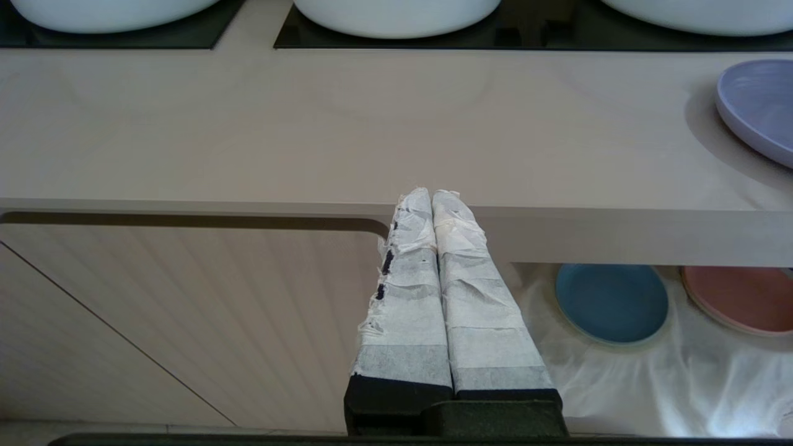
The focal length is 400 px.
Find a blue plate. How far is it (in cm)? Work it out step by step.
Pixel: (611, 303)
Edges: (558, 303), (668, 305)
Apparent size = √((668 - 558)² + (305 - 303)²) = 110 px
Physical size ≈ 18.3 cm
Distance from the camera = focal length · physical size / apparent size = 400 · 18.3 / 110 = 66.5 cm
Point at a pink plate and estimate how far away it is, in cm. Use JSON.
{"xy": [737, 298], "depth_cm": 70.9}
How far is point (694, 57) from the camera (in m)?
0.48
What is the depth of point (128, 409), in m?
0.88
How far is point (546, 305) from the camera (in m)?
0.73
